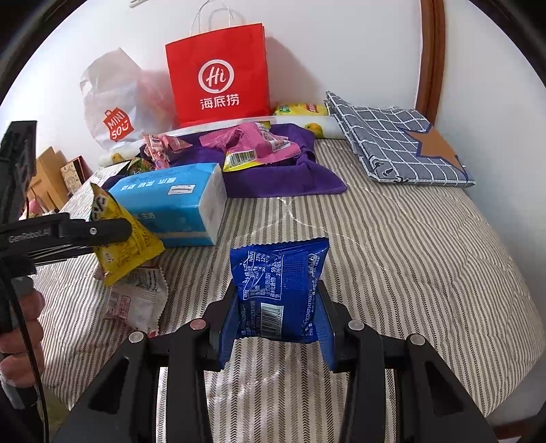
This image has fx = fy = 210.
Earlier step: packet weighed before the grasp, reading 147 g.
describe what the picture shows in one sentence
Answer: Black grippers hold a blue packet and a yellow packet over a striped tablecloth, with other packets, a blue and white box, a purple cloth, shopping bags and a folded checked cloth around them.
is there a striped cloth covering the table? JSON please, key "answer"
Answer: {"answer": "yes"}
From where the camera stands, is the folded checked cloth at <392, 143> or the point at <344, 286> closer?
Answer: The point at <344, 286>.
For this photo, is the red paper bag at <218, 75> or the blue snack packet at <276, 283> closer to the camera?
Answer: The blue snack packet.
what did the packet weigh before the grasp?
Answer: 147 g
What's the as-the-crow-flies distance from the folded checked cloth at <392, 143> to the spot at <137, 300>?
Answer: 45cm.
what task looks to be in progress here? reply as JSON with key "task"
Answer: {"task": "picking up and moving snack packets on a table with grippers"}
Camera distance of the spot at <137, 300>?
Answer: 14cm.
